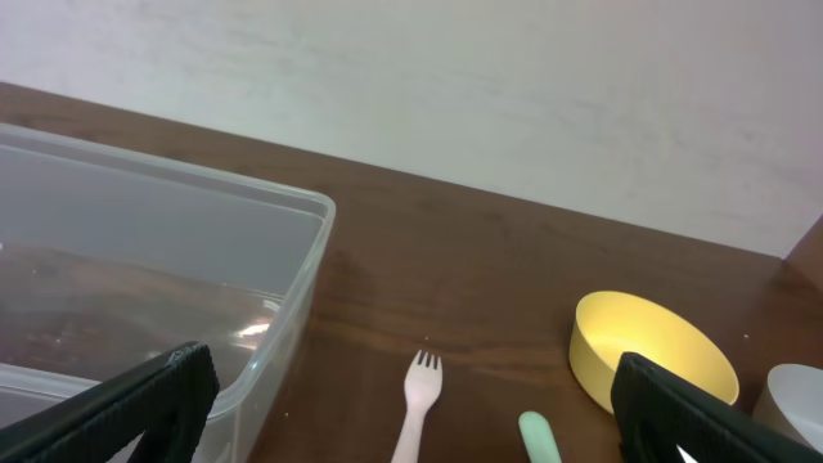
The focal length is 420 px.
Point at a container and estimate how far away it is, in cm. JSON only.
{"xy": [624, 323], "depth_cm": 36.5}
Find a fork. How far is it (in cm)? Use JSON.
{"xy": [425, 377], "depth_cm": 29.6}
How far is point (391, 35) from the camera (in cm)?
51.7
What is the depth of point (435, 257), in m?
0.44
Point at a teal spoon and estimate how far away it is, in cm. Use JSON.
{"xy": [538, 437], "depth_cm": 27.3}
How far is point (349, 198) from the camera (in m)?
0.51
